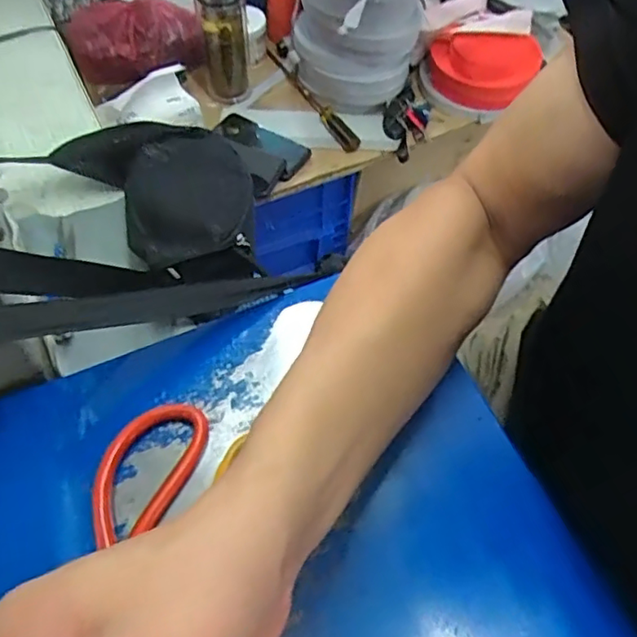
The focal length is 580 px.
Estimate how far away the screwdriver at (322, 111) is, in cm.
103.3
